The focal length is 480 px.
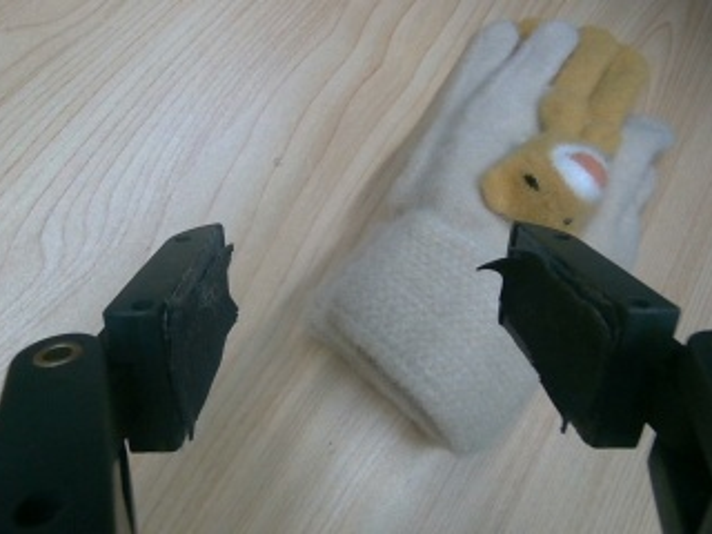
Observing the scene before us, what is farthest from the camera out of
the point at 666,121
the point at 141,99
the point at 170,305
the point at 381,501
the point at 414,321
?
the point at 666,121

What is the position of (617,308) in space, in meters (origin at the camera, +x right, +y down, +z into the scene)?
(0.038, 0.006, 0.073)

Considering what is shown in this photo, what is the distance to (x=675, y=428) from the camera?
69mm

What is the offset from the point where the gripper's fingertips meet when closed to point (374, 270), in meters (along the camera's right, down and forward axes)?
(0.001, -0.005, 0.044)

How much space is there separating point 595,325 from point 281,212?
0.448ft

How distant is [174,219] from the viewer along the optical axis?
0.592 feet

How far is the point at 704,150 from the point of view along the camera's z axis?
0.255 meters

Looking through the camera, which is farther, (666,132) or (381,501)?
(666,132)

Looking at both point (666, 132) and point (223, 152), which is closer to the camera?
point (223, 152)

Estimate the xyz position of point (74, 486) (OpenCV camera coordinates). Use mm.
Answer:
(-30, 24, 50)

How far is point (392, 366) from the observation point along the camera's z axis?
0.149m

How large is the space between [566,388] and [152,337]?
0.068m

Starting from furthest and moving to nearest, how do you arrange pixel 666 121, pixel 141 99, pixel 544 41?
pixel 666 121 > pixel 544 41 > pixel 141 99

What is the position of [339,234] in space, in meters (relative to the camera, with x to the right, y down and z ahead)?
(-0.007, -0.013, 0.194)

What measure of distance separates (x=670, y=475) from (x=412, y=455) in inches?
4.71

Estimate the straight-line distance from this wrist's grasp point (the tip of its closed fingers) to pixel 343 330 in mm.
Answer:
45

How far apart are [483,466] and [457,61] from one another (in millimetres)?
182

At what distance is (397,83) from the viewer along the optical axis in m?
0.223

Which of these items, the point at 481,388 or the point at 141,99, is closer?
the point at 481,388

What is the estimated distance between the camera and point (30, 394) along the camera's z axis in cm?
6.1

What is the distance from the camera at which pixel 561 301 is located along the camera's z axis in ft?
0.277

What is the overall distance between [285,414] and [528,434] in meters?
0.095

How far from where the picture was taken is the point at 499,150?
17.2cm

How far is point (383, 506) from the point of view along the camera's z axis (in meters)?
0.171

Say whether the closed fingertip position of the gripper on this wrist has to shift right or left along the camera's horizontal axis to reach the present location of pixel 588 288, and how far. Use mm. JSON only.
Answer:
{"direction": "right", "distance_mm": 32}

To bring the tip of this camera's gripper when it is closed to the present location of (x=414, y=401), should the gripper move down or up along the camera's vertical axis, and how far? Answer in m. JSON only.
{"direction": "down", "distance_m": 0.036}
